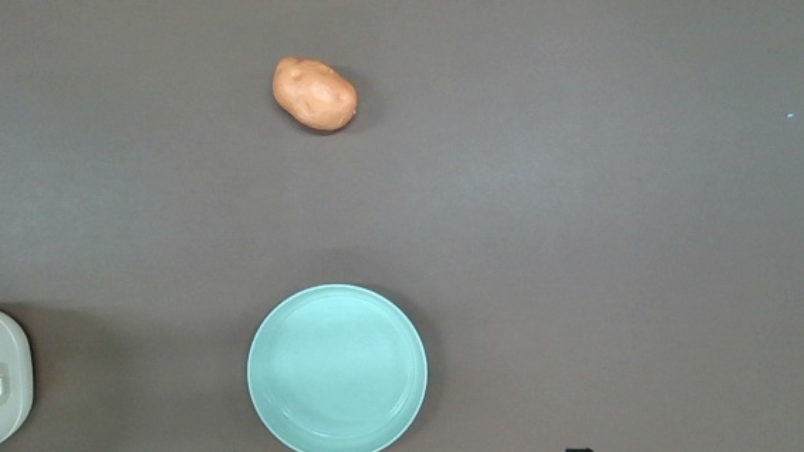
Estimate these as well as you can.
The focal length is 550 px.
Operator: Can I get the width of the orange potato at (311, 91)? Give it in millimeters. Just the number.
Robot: 92
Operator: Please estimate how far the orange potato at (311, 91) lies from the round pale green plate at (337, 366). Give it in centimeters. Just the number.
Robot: 30.2
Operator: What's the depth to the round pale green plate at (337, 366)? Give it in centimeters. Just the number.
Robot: 62.5
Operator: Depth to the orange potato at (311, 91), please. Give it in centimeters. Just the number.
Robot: 56.4
